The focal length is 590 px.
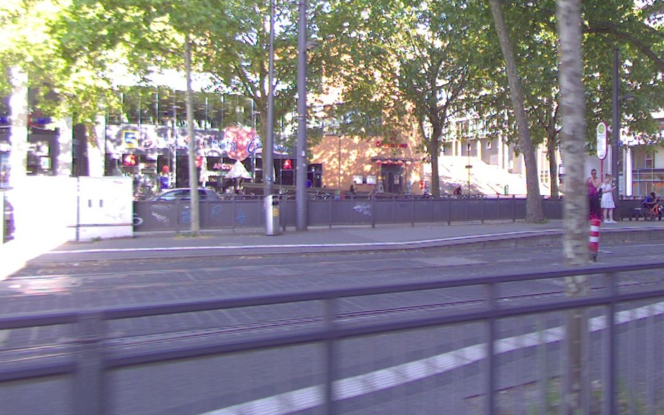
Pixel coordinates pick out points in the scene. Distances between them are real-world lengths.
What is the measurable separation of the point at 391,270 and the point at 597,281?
10.7 feet

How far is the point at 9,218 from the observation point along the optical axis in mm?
14646

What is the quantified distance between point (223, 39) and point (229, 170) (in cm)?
4147

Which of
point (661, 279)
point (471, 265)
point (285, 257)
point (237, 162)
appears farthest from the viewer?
point (237, 162)

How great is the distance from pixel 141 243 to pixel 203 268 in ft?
11.1

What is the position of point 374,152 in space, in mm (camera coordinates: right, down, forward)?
(4442, -5407, 60429)

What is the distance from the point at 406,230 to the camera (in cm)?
1591

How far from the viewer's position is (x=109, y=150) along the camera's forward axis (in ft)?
186

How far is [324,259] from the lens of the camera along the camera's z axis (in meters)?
11.6

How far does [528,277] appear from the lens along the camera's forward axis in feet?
29.3

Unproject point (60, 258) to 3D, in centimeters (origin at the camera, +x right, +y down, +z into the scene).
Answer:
(-475, 86, 1133)

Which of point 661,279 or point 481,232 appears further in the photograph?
point 481,232

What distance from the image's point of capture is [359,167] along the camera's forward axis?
199 ft

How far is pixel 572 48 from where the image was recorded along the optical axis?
324cm

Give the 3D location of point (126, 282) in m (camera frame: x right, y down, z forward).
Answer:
(-2.91, 1.03, 9.08)

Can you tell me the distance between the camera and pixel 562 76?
3242 mm

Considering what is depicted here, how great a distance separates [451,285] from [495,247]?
5.55 metres

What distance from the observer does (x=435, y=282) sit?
28.4ft

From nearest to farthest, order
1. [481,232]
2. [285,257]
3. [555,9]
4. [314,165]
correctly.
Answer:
[555,9] → [285,257] → [481,232] → [314,165]

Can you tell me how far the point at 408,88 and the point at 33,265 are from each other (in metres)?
26.4

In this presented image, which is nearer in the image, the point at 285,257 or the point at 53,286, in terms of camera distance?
the point at 53,286

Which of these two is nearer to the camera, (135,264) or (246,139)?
(135,264)

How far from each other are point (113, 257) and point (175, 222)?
14.4ft
